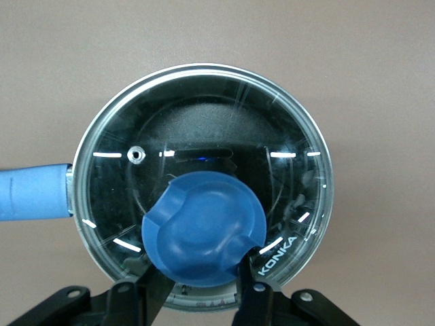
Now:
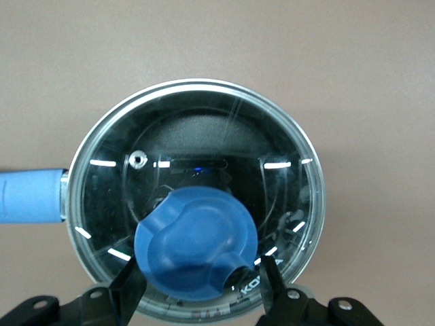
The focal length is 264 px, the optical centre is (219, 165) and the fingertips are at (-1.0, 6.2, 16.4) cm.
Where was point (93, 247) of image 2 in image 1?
[100, 238]
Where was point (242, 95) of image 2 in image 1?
[249, 80]
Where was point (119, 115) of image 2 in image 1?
[125, 101]
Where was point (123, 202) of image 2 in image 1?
[128, 193]
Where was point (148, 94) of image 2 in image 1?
[154, 79]
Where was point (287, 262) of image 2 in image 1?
[293, 252]
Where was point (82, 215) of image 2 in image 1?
[89, 208]
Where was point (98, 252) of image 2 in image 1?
[105, 242]
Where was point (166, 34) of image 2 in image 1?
[170, 14]
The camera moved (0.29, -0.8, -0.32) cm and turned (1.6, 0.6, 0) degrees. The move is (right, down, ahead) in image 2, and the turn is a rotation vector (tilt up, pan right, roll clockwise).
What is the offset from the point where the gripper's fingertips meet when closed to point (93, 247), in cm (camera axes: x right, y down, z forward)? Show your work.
Same point in image 1: (100, 238)
Lens distortion: small
With the camera's turn undone = (100, 238) rotated by (-1.6, -0.6, 0) degrees = (96, 246)
Disparity in x = 96 - 93 = 3 px, too small to triangulate
Depth ≈ 17.6 cm
Right of the camera = (x - centre x) * depth / focal length = (93 - 219) * 17.6 / 264 = -8.4 cm
Down from the camera = (y - centre y) * depth / focal length = (247 - 165) * 17.6 / 264 = 5.5 cm
From the fingertips = (right, down, depth) - fingertips = (-8.4, 5.5, 17.6) - (-1.0, 6.2, 16.4) = (-7.4, -0.7, 1.2) cm
Between the fingers? no
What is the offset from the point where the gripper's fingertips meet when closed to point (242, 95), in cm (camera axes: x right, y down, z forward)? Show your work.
Same point in image 1: (249, 80)
Lens distortion: small
With the camera's turn undone = (249, 80) rotated by (-1.6, -0.6, 0) degrees = (246, 88)
Disparity in y = 88 - 95 = -7 px, too small to triangulate
Depth ≈ 16.6 cm
Right of the camera = (x - centre x) * depth / focal length = (242 - 219) * 16.6 / 264 = 1.4 cm
Down from the camera = (y - centre y) * depth / focal length = (95 - 165) * 16.6 / 264 = -4.4 cm
From the fingertips = (right, down, depth) - fingertips = (1.4, -4.4, 16.6) - (-1.0, 6.2, 16.4) = (2.4, -10.6, 0.2) cm
Between the fingers? no
